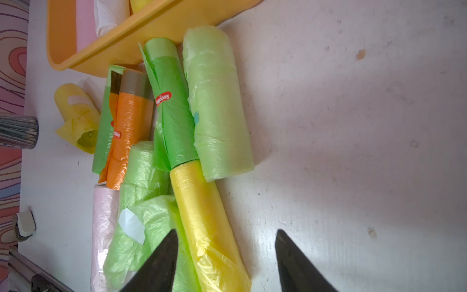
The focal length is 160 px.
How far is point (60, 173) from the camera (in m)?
0.372
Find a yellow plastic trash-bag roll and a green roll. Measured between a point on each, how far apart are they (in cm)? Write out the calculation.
Yellow plastic trash-bag roll: at (219, 268), depth ≈ 14.8 cm
Green roll: at (222, 145), depth ≈ 14.6 cm
Gap in the image plane ≈ 10.4 cm
Depth gap = 14.8 − 14.6 = 0.2 cm
Total distance = √(gap in the image plane² + depth gap²) = √(10.4² + 0.2²) = 10.4 cm
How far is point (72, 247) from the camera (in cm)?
33.6
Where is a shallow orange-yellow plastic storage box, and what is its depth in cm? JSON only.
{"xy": [166, 18], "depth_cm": 16.9}
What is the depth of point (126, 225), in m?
0.194
